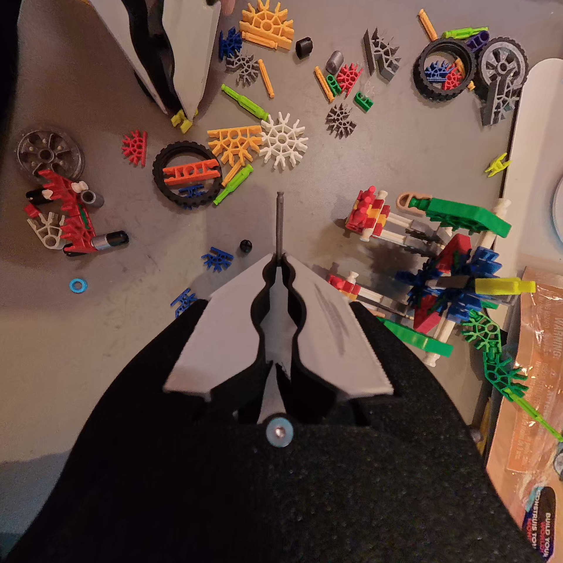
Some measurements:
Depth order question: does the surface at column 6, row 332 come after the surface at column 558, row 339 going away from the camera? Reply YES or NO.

NO.

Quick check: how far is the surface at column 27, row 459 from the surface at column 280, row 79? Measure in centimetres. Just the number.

32.3

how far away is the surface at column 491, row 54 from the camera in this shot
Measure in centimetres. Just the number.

18.5

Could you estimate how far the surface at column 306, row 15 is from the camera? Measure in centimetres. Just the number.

17.3

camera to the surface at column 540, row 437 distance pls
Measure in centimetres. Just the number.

18.4

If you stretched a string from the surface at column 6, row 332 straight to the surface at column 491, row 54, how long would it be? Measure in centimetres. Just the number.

40.9

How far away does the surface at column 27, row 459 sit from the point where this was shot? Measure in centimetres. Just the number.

16.2

